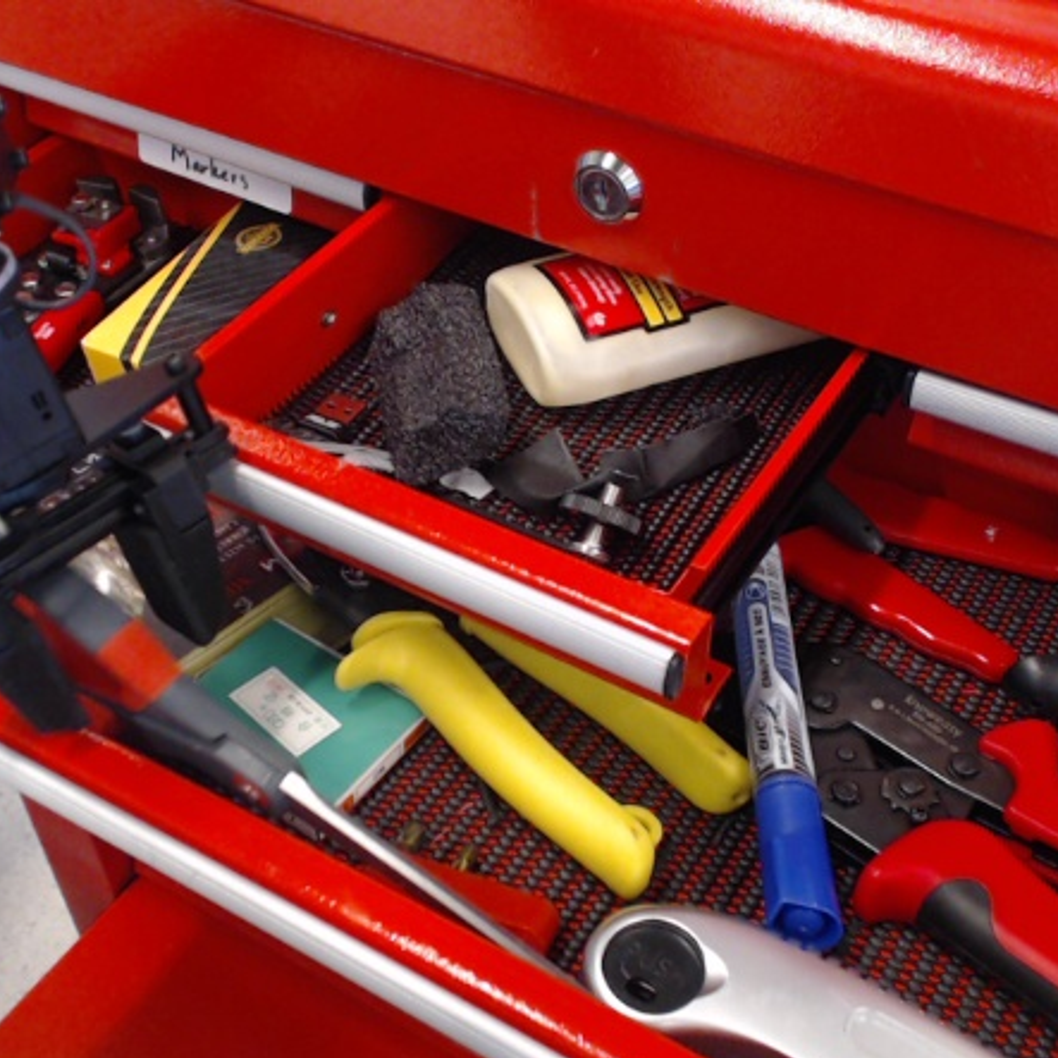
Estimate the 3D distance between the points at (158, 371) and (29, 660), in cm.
7.7
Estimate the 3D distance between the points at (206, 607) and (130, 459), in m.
0.043
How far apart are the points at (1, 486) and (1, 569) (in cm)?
2.3
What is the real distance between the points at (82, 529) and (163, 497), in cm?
2.0
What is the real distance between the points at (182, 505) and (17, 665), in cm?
5.4
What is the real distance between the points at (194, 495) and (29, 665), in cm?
5.6
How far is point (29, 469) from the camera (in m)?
0.328
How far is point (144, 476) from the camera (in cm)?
35.0
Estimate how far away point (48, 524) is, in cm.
34.7
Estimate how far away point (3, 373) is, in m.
0.317
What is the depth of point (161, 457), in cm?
35.4
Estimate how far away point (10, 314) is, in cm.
31.4
